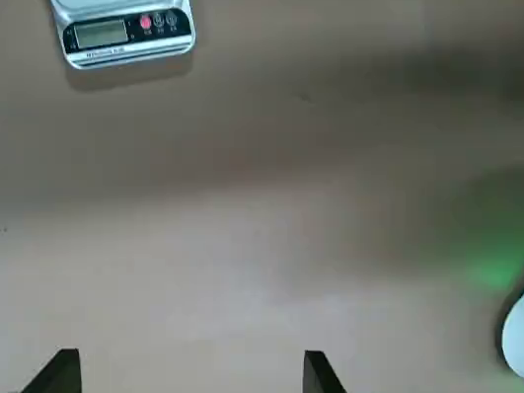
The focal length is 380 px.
Locate the scale with one point.
(121, 24)
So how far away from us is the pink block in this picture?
not found
